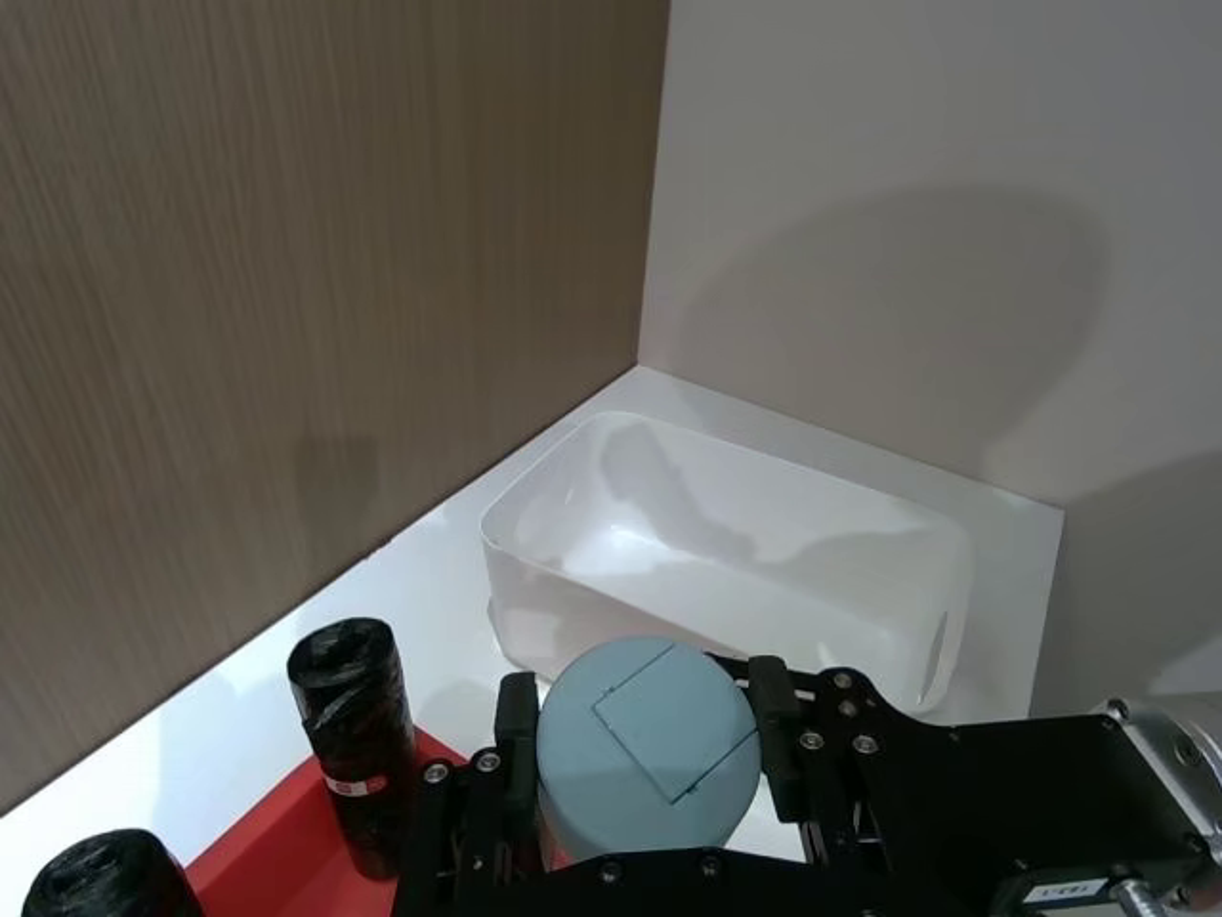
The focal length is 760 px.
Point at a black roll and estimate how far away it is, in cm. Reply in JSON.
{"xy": [346, 673], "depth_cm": 33.0}
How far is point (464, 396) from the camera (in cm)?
67.3
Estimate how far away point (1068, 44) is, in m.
0.588
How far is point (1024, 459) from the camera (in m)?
0.748
